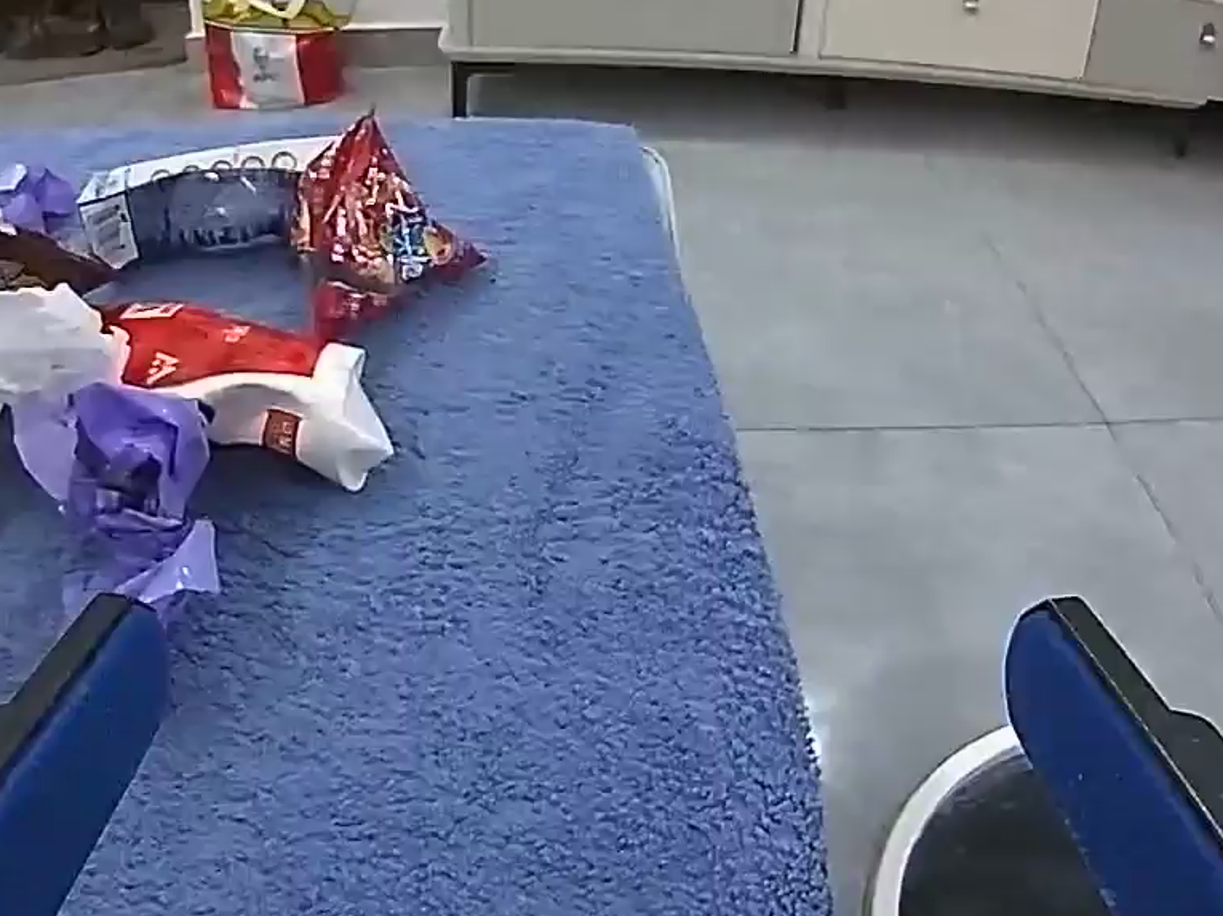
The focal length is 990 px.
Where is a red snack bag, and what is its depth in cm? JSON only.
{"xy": [366, 224], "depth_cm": 36.6}
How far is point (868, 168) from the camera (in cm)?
166.0
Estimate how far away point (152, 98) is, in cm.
192.3
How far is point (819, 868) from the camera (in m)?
0.203
